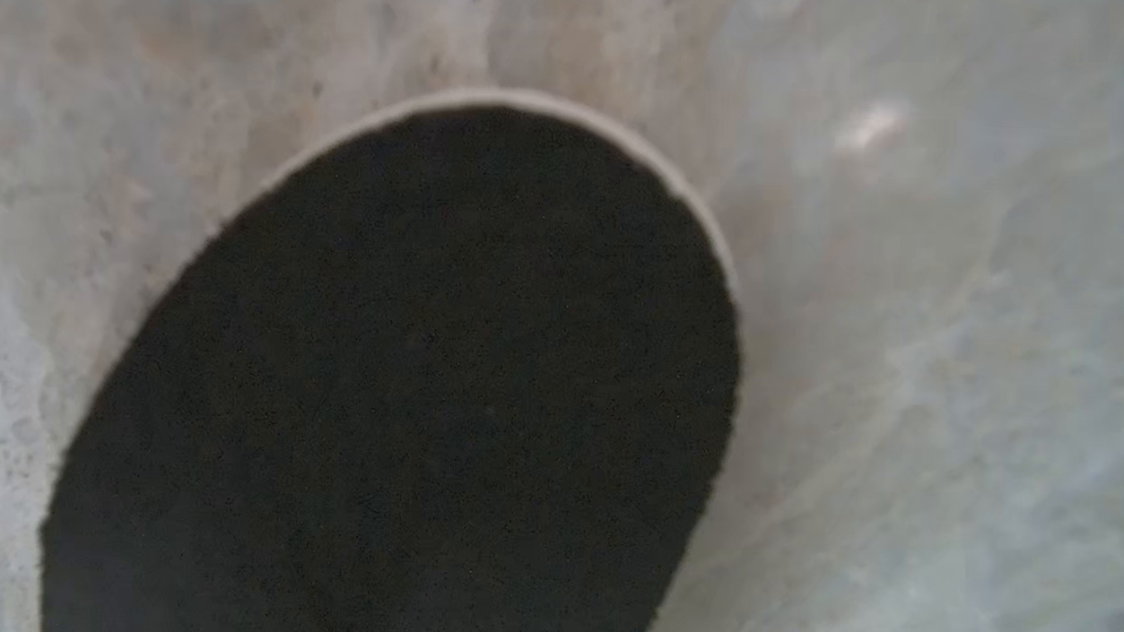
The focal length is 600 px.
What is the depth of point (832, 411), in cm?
7.1
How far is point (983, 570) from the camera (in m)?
0.077
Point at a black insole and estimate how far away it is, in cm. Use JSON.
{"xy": [394, 456], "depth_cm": 7.6}
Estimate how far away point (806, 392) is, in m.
0.070
